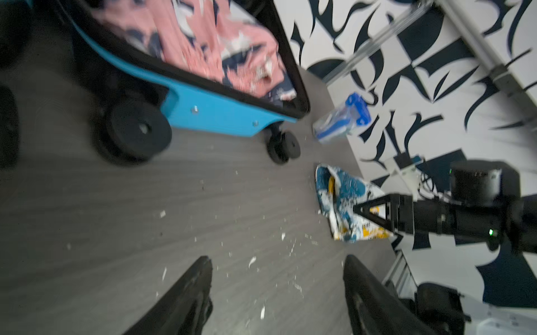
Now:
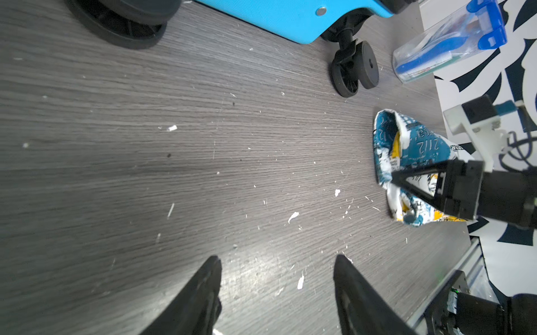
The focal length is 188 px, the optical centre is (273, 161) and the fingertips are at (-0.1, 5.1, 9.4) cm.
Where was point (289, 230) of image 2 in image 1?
[250, 272]
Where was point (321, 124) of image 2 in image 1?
[266, 188]
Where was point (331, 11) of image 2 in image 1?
[261, 122]
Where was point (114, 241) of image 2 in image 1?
[126, 304]
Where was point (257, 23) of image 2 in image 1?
[214, 131]
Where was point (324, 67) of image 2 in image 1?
[263, 148]
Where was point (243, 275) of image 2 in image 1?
[218, 314]
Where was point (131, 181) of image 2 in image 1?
[135, 258]
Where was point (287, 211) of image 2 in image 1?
[247, 258]
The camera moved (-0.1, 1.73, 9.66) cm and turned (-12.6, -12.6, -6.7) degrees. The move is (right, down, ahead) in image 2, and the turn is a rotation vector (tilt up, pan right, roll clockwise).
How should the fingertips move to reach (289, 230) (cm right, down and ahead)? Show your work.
Match in image 1: (250, 272)
Lens distortion: small
Without the rotation = (250, 272) rotated by (12.6, 12.6, 6.7) degrees = (283, 221)
Disparity in y = 221 − 230 = -9 px, too small to triangulate
Estimated depth ≈ 18.9 cm
Right of the camera ≈ 1.6 cm
Down from the camera ≈ 6.5 cm
From the fingertips = (right, down, depth) − fingertips = (1.6, 6.5, 18.9) − (-0.1, 5.1, 9.4) = (1.7, 1.4, 9.5) cm
Would closing now pinch that exact spot? no
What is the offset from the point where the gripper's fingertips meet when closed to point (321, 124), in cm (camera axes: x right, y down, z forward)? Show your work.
Match in image 1: (266, 188)
Lens distortion: small, but non-square pixels can throw off triangulation
Estimated depth ≈ 24.1 cm
Right of the camera ≈ 6.1 cm
Down from the camera ≈ -4.4 cm
From the fingertips = (right, down, depth) − fingertips = (6.1, -4.4, 24.1) − (-0.1, 5.1, 9.4) = (6.2, -9.5, 14.7) cm
Would closing now pinch that exact spot? no
